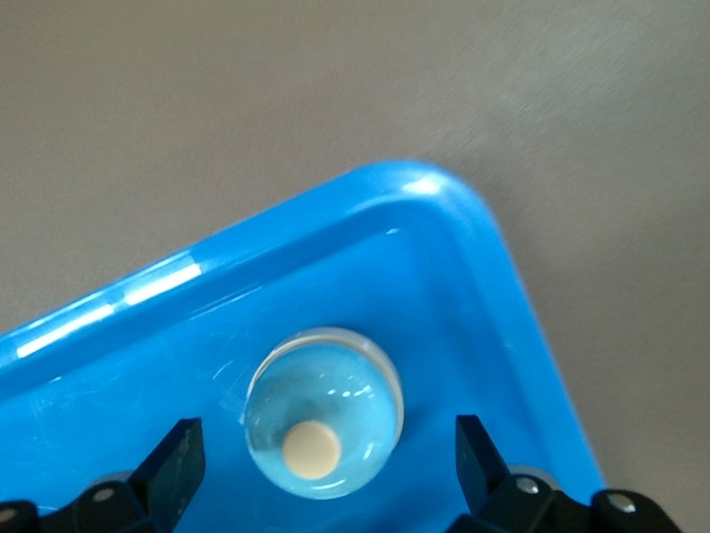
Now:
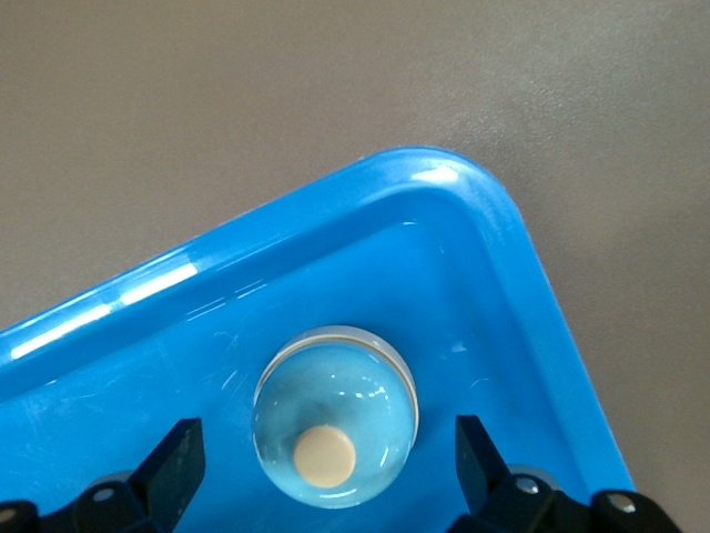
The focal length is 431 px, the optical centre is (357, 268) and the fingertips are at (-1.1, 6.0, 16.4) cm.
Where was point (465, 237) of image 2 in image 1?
[447, 244]
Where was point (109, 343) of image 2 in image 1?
[112, 342]
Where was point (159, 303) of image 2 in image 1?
[161, 304]
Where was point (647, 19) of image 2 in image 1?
[621, 39]
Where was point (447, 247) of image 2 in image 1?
[431, 254]
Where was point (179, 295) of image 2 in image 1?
[180, 296]
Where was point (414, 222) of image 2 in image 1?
[398, 230]
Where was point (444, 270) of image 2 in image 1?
[428, 275]
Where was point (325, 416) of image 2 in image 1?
[313, 413]
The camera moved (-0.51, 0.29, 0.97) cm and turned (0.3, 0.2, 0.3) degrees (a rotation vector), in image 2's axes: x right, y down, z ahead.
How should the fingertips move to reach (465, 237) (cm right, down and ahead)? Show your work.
Same point in image 1: (447, 244)
Lens distortion: small
Corrected for the turn = (447, 244) rotated by (-0.3, -0.2, -0.3) degrees = (445, 246)
Parallax in x = 445 - 465 = -20 px
Pixels from centre = 445 - 357 = 88 px
Depth = (focal length · move right - pixels from centre · move ahead) / parallax = (431 · (-0.51) - 88 · 0.97) / (-20) = (-219.81 - 85.36) / (-20) = -305.17 / (-20) = 15.3 cm
Right of the camera = (x - centre x) · depth / focal length = (465 - 357) · 15.3 / 431 = 3.8 cm
Down from the camera = (y - centre y) · depth / focal length = (237 - 268) · 15.3 / 431 = -1.1 cm
Offset = (right, down, depth) - fingertips = (3.8, -1.1, 15.3) - (-1.1, 6.0, 16.4) = (4.9, -7.1, -1.1) cm
Between the fingers? no
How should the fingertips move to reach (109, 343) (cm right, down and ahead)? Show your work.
Same point in image 1: (112, 342)
Lens distortion: small
Corrected for the turn = (112, 342) rotated by (-0.3, -0.2, -0.3) degrees = (110, 346)
Parallax in y = 346 - 343 = 3 px, too small to triangulate
Depth ≈ 16.9 cm
Right of the camera = (x - centre x) · depth / focal length = (109 - 357) · 16.9 / 431 = -9.7 cm
Down from the camera = (y - centre y) · depth / focal length = (343 - 268) · 16.9 / 431 = 2.9 cm
Offset = (right, down, depth) - fingertips = (-9.7, 2.9, 16.9) - (-1.1, 6.0, 16.4) = (-8.6, -3.1, 0.5) cm
Between the fingers? no
